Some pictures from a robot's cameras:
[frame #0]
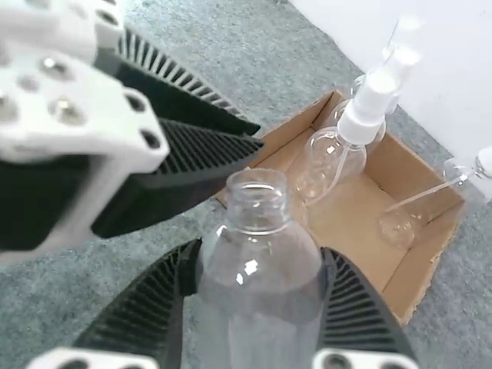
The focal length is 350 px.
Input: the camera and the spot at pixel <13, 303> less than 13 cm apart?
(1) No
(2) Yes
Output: (1) No
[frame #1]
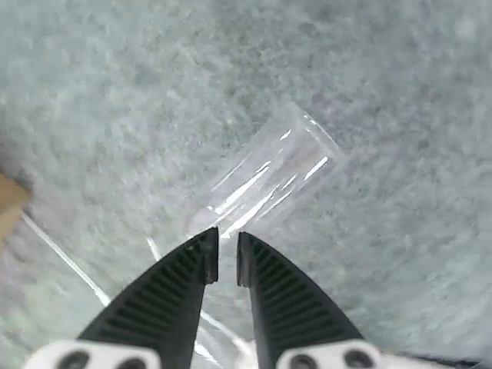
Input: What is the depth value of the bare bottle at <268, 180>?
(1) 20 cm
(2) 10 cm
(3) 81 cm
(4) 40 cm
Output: (1) 20 cm
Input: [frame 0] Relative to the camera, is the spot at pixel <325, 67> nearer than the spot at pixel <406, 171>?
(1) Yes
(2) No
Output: (2) No
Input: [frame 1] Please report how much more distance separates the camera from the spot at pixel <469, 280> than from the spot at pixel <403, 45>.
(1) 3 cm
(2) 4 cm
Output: (1) 3 cm
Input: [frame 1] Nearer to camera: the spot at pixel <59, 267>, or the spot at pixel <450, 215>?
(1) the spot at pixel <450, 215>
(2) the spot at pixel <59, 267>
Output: (1) the spot at pixel <450, 215>
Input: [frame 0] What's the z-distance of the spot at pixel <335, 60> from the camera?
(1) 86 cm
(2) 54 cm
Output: (2) 54 cm
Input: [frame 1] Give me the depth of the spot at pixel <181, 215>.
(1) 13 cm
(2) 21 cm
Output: (2) 21 cm
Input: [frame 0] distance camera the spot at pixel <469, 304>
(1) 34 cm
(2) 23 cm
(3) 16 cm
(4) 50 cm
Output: (1) 34 cm
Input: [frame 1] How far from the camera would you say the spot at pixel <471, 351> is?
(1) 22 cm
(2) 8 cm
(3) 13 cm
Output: (1) 22 cm
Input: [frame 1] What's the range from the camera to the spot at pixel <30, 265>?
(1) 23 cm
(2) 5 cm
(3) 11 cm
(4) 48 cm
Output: (1) 23 cm
